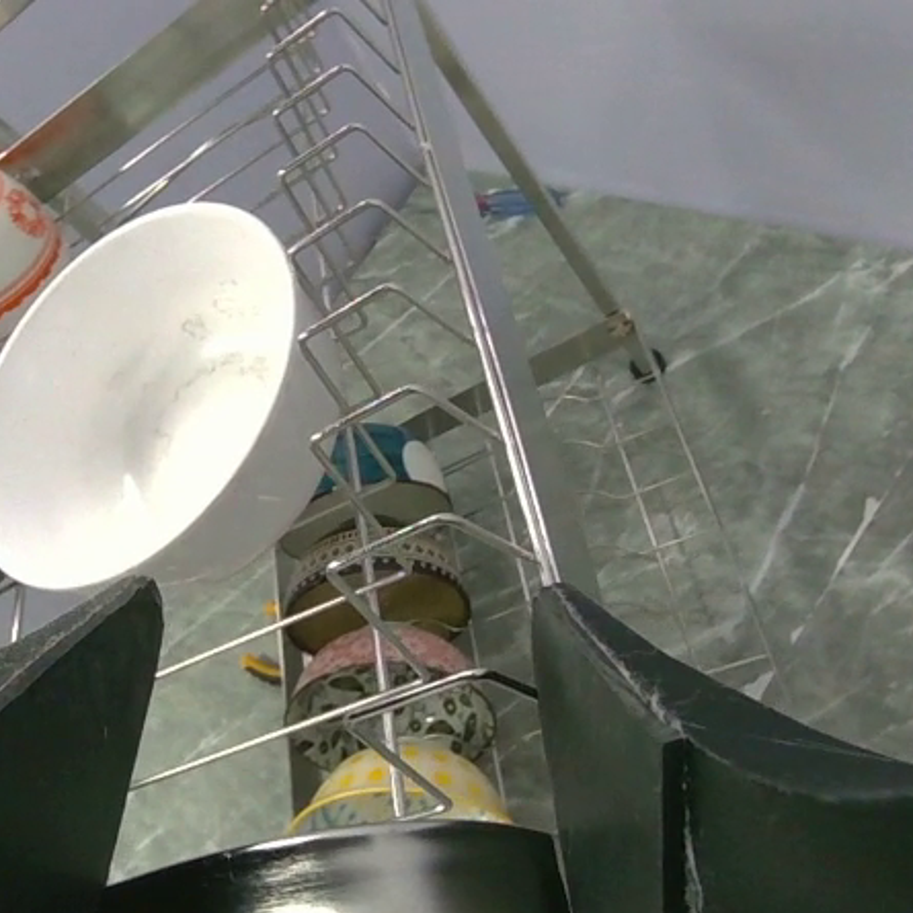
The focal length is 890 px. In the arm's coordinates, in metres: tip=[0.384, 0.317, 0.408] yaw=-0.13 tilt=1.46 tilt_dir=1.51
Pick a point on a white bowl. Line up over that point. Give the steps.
White bowl: pixel (144, 470)
Where the gripper would land: (825, 898)
Error right in the image ≈ -0.091 m
Error up in the image ≈ 0.075 m
Image right, in the arm's axes = (cos(yaw), sin(yaw)) = (cos(-0.13), sin(-0.13)) = (0.992, -0.130)
Image up, in the arm's axes = (-sin(yaw), cos(yaw)) = (0.130, 0.992)
Move = error right · image right + error up · image up = -0.091 · (0.992, -0.130) + 0.075 · (0.130, 0.992) = (-0.081, 0.086) m
New position = tip + move = (0.384, 0.317) + (-0.081, 0.086) = (0.303, 0.403) m
Distance to move = √((-0.081)² + 0.086²) = 0.118 m
Lined up to begin with (within 0.02 m)? 0.118 ≥ 0.02, so no
